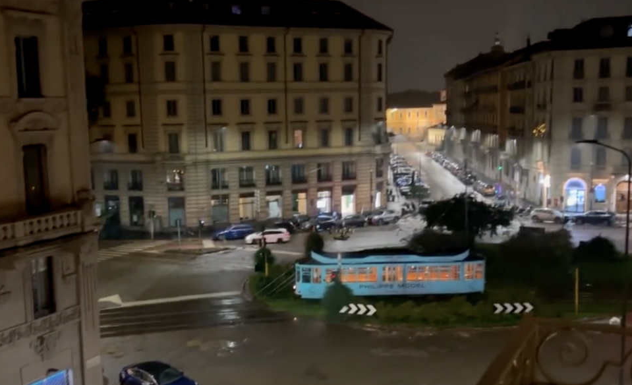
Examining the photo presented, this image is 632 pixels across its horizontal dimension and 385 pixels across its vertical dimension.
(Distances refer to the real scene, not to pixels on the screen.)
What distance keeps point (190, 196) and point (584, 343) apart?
42.5m

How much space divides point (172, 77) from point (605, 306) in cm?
2979

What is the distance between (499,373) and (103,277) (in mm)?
32611

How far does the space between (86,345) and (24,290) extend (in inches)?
102

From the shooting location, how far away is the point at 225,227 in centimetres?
4662

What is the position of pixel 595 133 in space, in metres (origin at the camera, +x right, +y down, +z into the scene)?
(20.41, -4.31, 50.95)

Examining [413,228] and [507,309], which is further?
[413,228]

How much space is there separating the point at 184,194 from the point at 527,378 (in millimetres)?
42502

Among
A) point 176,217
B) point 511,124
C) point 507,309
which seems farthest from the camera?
point 511,124

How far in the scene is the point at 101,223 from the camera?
58.1 feet

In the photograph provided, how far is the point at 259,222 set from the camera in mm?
47800

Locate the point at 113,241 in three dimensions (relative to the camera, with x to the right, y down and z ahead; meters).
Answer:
(-12.89, 3.13, 44.07)

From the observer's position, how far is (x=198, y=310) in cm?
2825

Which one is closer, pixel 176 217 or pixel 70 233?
pixel 70 233

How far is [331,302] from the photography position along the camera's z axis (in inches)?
1033

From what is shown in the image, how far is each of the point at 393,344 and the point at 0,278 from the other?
535 inches

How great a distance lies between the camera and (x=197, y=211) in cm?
4588

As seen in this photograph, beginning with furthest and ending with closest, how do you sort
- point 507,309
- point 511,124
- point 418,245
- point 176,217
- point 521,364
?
point 511,124 → point 176,217 → point 418,245 → point 507,309 → point 521,364

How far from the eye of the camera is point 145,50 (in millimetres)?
45148

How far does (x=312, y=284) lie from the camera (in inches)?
1134

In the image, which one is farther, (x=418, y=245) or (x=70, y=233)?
(x=418, y=245)

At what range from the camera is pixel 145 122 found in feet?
150

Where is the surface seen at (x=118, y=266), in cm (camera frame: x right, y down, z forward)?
(-1042, 389, 3660)
